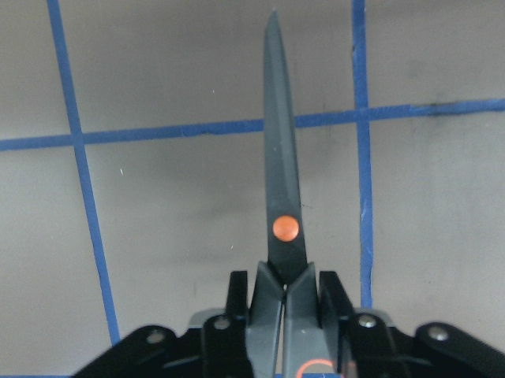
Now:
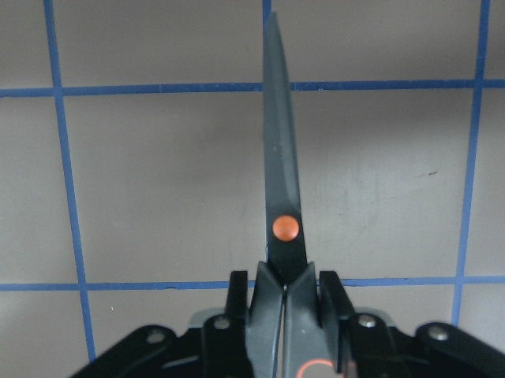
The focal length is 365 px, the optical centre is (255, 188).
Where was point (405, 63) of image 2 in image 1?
out of view
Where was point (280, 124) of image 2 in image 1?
moved
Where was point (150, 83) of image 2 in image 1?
out of view
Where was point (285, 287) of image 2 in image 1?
moved
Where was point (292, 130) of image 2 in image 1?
moved
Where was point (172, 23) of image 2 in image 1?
out of view
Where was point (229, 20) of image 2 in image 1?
out of view
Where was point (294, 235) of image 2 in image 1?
moved
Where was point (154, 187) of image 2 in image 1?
out of view
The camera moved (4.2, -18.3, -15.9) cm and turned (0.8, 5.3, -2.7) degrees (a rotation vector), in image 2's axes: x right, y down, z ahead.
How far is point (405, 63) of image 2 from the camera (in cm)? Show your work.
Same point in image 1: out of view, so can't triangulate
Depth by eye: about 41.4 cm
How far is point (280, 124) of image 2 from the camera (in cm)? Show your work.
Same point in image 1: it moved, so can't triangulate
Depth by eye: about 13.9 cm
